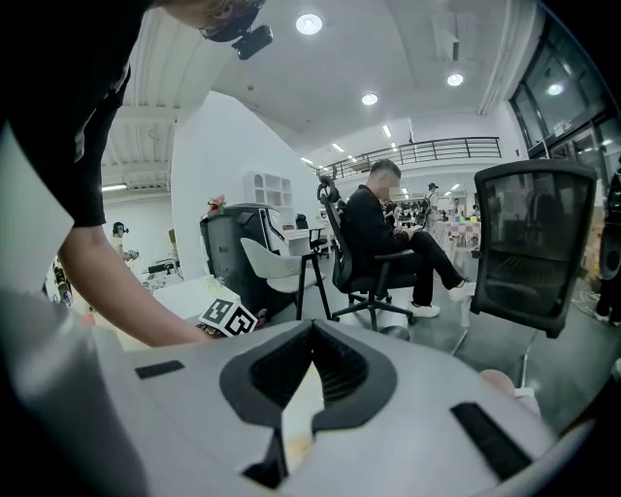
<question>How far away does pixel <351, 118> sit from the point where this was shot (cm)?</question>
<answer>~472.8 centimeters</answer>
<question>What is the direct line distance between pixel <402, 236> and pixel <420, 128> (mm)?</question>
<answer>~6352 millimeters</answer>
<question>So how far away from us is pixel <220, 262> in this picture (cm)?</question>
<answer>~114.1 centimeters</answer>
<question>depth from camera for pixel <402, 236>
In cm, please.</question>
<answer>~82.8 centimeters</answer>
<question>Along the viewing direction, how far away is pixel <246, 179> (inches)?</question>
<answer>~94.0 inches</answer>
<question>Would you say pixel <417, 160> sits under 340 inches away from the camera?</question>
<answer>yes</answer>
